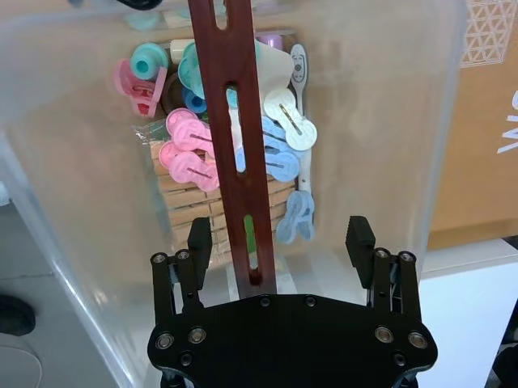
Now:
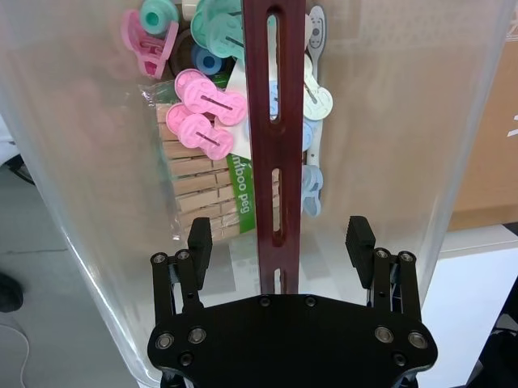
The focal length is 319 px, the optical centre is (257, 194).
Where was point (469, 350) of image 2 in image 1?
[478, 367]
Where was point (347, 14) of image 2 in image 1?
[328, 48]
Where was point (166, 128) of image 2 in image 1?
[159, 163]
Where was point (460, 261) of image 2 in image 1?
[460, 277]
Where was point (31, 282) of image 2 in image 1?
[44, 305]
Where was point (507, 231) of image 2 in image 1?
[506, 245]
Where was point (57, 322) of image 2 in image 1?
[68, 344]
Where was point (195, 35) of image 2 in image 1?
[183, 78]
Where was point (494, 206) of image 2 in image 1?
[491, 221]
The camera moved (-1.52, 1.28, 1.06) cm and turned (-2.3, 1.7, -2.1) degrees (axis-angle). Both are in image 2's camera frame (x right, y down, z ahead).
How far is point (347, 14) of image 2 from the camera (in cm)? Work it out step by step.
Same point in image 1: (328, 48)
Lens distortion: small
Without the rotation = (328, 48) rotated by (2.3, -1.7, 2.1) degrees = (325, 36)
Parallax in x = 325 − 347 = -22 px
Pixels from centre = 325 − 257 = 68 px
Depth = (focal length × move right − pixels from centre × move ahead) ÷ parallax = (319 × (-1.52) − 68 × 1.06) ÷ (-22) = (-484.88 − 72.08) ÷ (-22) = -556.96 ÷ (-22) = 25.3 cm
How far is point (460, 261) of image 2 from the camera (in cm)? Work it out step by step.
Same point in image 1: (460, 277)
Lens distortion: small
Without the rotation = (460, 277) rotated by (2.3, -1.7, 2.1) degrees = (442, 269)
Parallax in x = 442 − 460 = -18 px
Pixels from centre = 442 − 257 = 185 px
Depth = (focal length × move right − pixels from centre × move ahead) ÷ parallax = (319 × (-1.52) − 185 × 1.06) ÷ (-18) = (-484.88 − 196.1) ÷ (-18) = -680.98 ÷ (-18) = 37.8 cm
